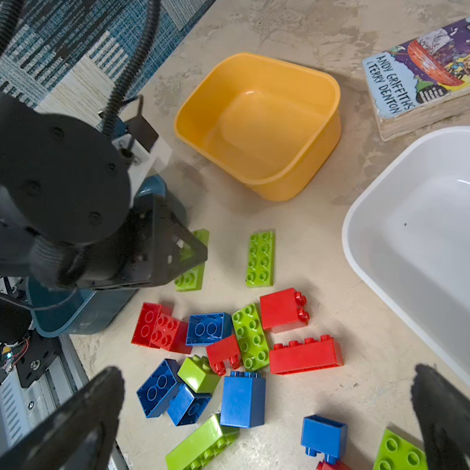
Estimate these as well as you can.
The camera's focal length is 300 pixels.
- Would a small move of the gripper to the camera's left take it farther from the red lego at x=315, y=355?
- yes
- A stop to keep the red lego at x=315, y=355 from being shoved away by the gripper should go on which side of the red lego at x=315, y=355, left or right, in the camera's view?
- right
- Zoomed in at the bottom of this image and scrolling up, which of the red lego at x=315, y=355 or the small lime-green lego at x=262, y=241 comes into view first?
- the red lego
